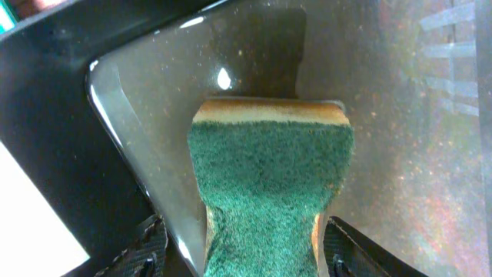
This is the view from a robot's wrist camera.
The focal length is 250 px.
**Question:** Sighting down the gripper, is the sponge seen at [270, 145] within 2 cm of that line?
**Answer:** No.

